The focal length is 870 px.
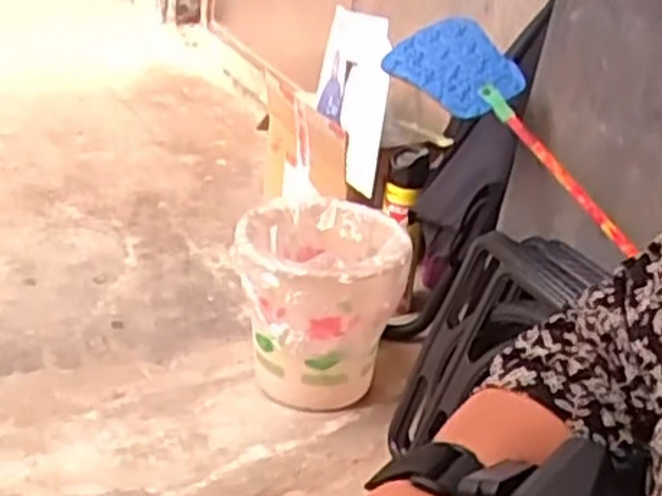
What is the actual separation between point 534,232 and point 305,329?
291mm

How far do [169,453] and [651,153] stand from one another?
64.4 centimetres

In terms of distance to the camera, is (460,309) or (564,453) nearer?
(564,453)

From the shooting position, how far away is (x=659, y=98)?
0.788 m

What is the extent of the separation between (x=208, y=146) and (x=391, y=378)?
0.635 m

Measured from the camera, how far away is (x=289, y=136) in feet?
4.466

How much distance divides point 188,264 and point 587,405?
1.051 m

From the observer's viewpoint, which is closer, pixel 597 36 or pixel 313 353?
pixel 597 36

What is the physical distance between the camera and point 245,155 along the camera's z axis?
61.93 inches

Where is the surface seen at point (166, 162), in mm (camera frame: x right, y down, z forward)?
(-298, -156, 1582)

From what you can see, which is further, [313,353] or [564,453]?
[313,353]

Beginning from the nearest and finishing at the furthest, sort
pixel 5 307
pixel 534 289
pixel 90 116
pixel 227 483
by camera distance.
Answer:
pixel 534 289
pixel 227 483
pixel 5 307
pixel 90 116

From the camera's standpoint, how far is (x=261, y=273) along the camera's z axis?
3.319 feet

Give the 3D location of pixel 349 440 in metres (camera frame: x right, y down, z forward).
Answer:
(0.023, 0.239, 1.088)

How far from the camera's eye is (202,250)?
1.382 meters

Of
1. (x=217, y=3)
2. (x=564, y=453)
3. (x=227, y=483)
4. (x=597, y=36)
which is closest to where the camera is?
(x=564, y=453)

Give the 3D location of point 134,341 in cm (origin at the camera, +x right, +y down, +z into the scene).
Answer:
(-27.9, 13.2, 124.0)

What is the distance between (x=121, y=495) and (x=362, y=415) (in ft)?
1.042

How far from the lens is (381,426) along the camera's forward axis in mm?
1120

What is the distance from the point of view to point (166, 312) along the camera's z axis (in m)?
1.288

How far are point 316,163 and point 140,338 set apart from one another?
0.358 meters

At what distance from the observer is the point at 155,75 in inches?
69.47

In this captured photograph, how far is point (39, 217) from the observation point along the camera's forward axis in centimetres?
144.1
